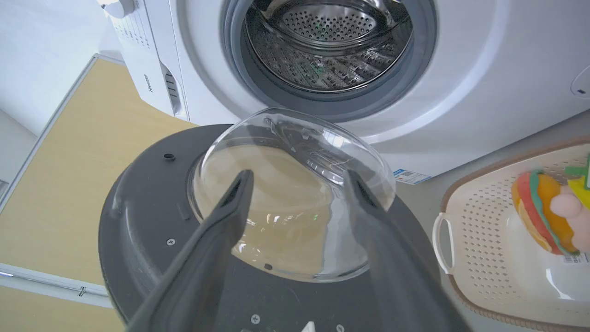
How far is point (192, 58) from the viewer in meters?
0.43

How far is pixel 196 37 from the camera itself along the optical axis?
0.39 metres

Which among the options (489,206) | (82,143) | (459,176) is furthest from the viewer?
(82,143)

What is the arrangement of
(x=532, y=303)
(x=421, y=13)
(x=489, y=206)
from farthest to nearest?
(x=489, y=206) > (x=532, y=303) > (x=421, y=13)

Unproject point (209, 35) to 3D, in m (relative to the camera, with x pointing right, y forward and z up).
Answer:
(-0.144, 0.383, 0.219)

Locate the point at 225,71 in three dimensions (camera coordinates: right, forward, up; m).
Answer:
(-0.136, 0.450, 0.183)

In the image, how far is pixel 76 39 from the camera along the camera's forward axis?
1066 mm

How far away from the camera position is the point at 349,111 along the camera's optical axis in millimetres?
506

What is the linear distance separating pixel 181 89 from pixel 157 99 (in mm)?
109

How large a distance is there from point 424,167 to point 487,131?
0.18 metres

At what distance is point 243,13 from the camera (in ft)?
1.08

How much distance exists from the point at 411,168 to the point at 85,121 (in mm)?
1282

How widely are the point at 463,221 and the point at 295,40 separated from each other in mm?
677

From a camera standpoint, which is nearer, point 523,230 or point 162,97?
point 523,230

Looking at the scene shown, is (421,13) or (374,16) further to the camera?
(374,16)

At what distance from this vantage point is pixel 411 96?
42.7 centimetres

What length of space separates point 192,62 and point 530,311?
2.364ft

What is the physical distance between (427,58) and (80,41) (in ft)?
5.00

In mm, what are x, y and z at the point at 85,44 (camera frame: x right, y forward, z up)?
(-1042, 1080, 594)

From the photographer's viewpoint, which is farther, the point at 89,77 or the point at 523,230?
the point at 89,77

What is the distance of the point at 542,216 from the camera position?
0.33m

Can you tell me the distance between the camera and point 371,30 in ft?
2.29

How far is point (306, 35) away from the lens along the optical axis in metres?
0.72
